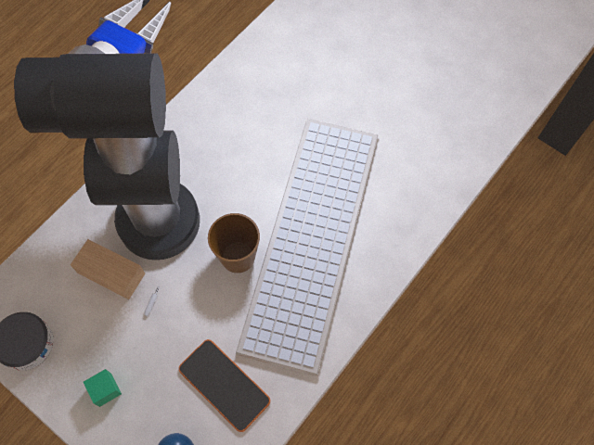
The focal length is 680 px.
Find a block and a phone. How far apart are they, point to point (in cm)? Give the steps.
Block: at (108, 269), depth ≈ 106.2 cm
Phone: at (225, 385), depth ≈ 102.6 cm
Difference across the image ≈ 25.4 cm
Depth difference = 106.2 − 102.6 = 3.6 cm
Total distance = √(difference across the image² + depth difference²) = √(25.4² + 3.6²) = 25.7 cm
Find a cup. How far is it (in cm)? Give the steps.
Pixel: (234, 241)
Opposite edges: (218, 218), (253, 261)
Size in the image = √((253 − 218)² + (261 − 218)²) = 55 px
Physical size ≈ 8.6 cm
Distance = focal length × physical size ÷ size in the image = 680 × 8.6 ÷ 55 = 106.3 cm
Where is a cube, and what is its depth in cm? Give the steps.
Pixel: (102, 387)
Opposite edges: (94, 374), (109, 400)
Size in the image = √((109 − 94)² + (400 − 374)²) = 30 px
Physical size ≈ 4.4 cm
Distance = focal length × physical size ÷ size in the image = 680 × 4.4 ÷ 30 = 99.7 cm
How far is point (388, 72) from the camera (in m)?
1.258
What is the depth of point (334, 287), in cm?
108.1
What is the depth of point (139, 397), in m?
1.027
